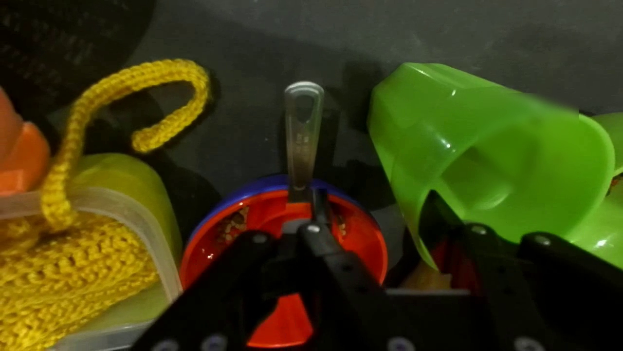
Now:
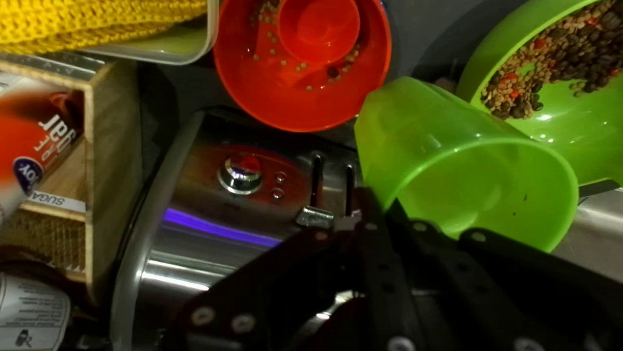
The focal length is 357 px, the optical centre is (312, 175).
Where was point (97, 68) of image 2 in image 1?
out of view
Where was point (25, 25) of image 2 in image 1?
out of view
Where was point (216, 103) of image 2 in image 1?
hidden
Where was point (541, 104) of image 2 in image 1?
hidden
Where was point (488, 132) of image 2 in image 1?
moved
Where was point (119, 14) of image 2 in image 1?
[61, 316]
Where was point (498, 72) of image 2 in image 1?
hidden
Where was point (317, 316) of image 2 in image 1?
moved
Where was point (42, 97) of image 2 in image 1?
out of view
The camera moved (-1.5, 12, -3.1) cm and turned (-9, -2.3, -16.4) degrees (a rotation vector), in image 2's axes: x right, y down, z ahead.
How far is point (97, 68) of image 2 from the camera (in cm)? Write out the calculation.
Same point in image 1: out of view, so can't triangulate
Estimated depth ≈ 28.4 cm
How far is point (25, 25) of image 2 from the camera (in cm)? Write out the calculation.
Same point in image 1: out of view, so can't triangulate
Estimated depth ≈ 23.7 cm
